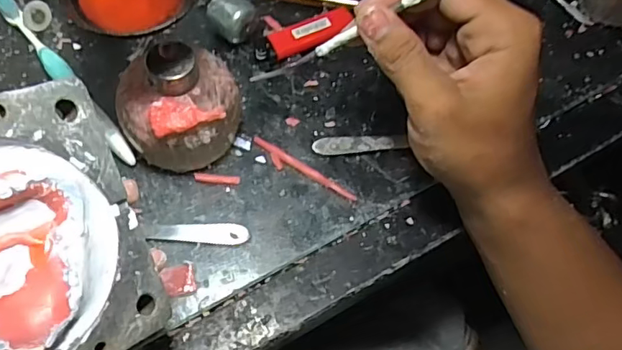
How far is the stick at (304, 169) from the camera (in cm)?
35.0
